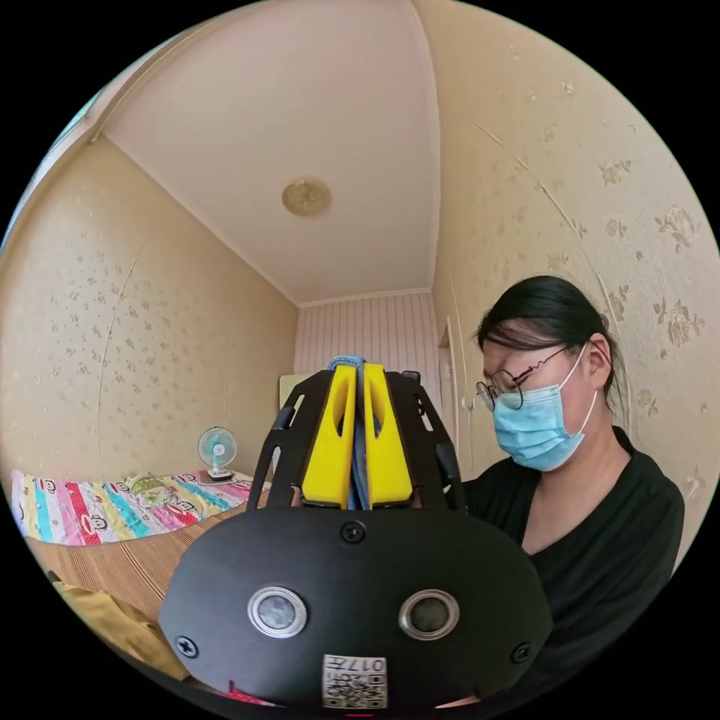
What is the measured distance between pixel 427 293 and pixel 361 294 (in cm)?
113.6

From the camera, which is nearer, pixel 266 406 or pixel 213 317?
pixel 213 317

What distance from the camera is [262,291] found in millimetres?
2776

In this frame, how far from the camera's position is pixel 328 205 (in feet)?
5.999

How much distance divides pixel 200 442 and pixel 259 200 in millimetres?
2413

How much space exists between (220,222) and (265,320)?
4.889 ft

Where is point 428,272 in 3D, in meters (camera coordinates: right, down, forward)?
(1.003, -1.478, 3.049)

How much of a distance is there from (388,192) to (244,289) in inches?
82.71

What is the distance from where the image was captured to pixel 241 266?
2.326 meters

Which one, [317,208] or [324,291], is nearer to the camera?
[317,208]

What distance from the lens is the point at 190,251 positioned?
1.532m

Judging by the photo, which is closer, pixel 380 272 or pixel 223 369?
pixel 223 369

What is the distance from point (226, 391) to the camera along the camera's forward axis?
2.084 m

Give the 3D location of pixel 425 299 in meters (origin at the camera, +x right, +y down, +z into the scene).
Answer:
(1.033, -1.139, 3.404)

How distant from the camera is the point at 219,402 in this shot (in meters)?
1.973

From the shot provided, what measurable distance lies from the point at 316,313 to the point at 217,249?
2.057 m

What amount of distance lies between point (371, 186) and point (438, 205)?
0.762 m

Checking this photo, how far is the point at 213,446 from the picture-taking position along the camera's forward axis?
154.7 cm

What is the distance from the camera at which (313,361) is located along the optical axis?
3.456 metres

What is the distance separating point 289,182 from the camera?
1.490 m

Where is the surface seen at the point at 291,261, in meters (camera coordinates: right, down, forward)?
(-1.014, -1.452, 2.610)
